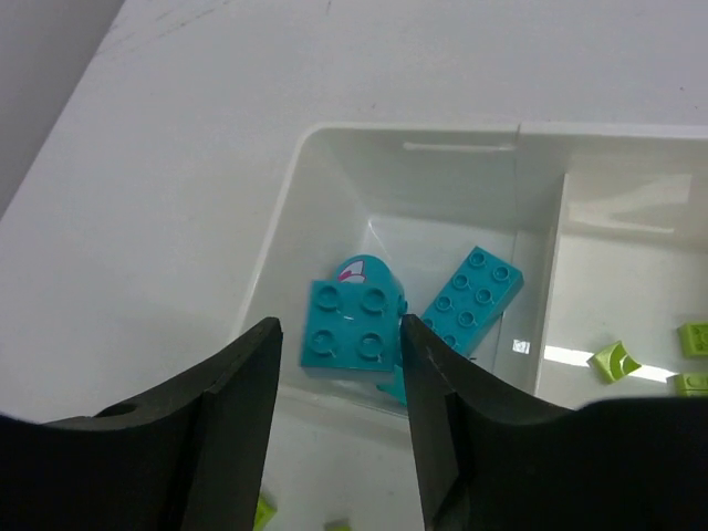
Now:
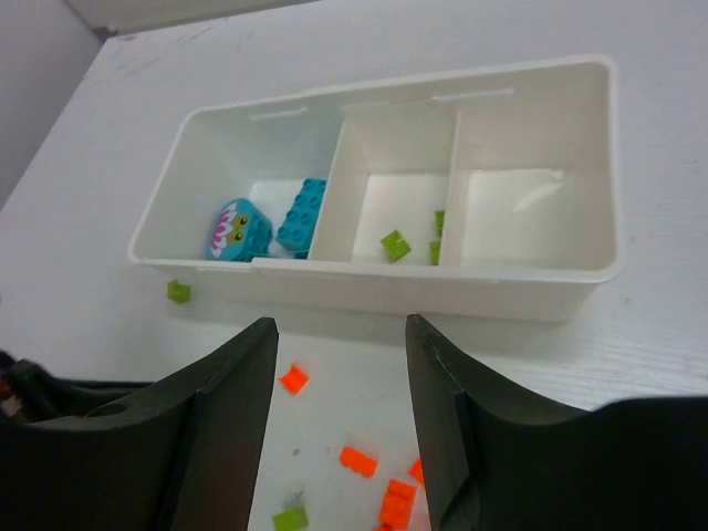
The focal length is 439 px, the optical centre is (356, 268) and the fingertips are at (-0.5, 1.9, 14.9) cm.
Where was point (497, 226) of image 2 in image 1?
out of view
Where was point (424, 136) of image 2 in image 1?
[695, 207]
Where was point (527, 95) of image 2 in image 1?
out of view
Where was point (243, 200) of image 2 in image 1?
[373, 260]
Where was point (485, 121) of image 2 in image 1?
out of view
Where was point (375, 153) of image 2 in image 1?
[587, 211]
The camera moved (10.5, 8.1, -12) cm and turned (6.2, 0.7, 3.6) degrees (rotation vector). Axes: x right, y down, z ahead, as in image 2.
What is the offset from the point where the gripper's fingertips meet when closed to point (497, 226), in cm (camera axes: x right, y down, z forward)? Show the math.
In image 1: out of view, so can't triangulate
Depth ≈ 32.1 cm
Right of the camera = (x − centre x) × depth / focal length = (497 − 356) × 32.1 / 439 = 10.3 cm
Down from the camera = (y − centre y) × depth / focal length = (226 − 268) × 32.1 / 439 = -3.1 cm
Offset = (right, down, depth) − fingertips = (10.3, -3.1, 32.1) − (-0.5, 1.9, 14.9) = (10.8, -5.0, 17.2) cm
Between the fingers? no
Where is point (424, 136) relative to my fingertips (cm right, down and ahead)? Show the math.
In image 1: (695, 207)
Lens distortion: small
Corrected for the turn = (695, 207) rotated by (-6.2, -0.7, -3.6) degrees = (680, 235)
Disparity in x = 680 − 424 = 256 px
Pixels from centre = 680 − 356 = 324 px
Depth = (focal length × move right − pixels from centre × move ahead) / disparity = (439 × 10.5 − 324 × (-12)) / 256 = (4609.5 − (-3888)) / 256 = 8497.5 / 256 = 33.2 cm
Right of the camera = (x − centre x) × depth / focal length = (424 − 356) × 33.2 / 439 = 5.1 cm
Down from the camera = (y − centre y) × depth / focal length = (136 − 268) × 33.2 / 439 = -10.0 cm
Offset = (right, down, depth) − fingertips = (5.1, -10.0, 33.2) − (-0.5, 1.9, 14.9) = (5.6, -11.9, 18.3) cm
Between the fingers? no
